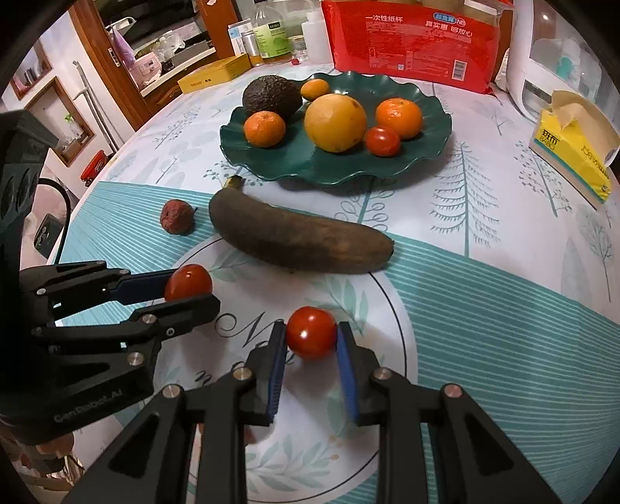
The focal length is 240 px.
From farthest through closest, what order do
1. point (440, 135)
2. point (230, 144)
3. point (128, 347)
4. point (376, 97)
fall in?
1. point (376, 97)
2. point (230, 144)
3. point (440, 135)
4. point (128, 347)

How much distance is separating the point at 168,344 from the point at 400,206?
0.651 ft

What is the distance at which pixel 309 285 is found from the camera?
147 millimetres

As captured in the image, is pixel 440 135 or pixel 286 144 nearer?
pixel 440 135

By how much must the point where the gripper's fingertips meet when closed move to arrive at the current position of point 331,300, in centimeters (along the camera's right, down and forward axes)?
(1.1, -1.6, 1.1)

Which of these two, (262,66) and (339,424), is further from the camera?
(262,66)

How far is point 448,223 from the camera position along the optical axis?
150 mm

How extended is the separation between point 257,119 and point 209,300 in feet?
0.56

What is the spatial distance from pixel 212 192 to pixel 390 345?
19.8 centimetres

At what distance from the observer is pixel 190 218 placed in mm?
179

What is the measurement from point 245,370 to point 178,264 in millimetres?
134

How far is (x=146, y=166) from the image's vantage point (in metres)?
0.27

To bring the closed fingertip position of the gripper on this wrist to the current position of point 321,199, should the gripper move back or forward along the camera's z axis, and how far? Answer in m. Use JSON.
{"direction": "forward", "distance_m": 0.047}

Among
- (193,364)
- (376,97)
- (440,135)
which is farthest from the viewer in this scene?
(376,97)

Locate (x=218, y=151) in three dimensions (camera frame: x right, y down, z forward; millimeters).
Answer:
(-109, -136, 239)

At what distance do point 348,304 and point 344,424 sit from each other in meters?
0.07

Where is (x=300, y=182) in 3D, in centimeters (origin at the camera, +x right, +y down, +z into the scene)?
(-0.9, -7.1, 18.9)

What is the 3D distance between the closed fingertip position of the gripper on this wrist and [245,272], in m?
0.06

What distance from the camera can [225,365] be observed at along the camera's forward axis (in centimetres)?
13.2

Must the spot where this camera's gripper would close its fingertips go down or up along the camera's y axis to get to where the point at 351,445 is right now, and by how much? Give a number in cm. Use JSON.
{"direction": "down", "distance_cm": 6.1}

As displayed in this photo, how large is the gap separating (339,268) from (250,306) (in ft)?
0.20

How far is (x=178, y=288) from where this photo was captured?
123mm

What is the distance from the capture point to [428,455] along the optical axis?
8.5 centimetres

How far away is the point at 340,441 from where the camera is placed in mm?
103

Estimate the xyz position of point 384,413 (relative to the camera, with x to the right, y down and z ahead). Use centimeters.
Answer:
(2.4, 4.8, 6.4)

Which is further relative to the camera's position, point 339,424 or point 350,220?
point 350,220

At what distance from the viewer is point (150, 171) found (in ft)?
0.86
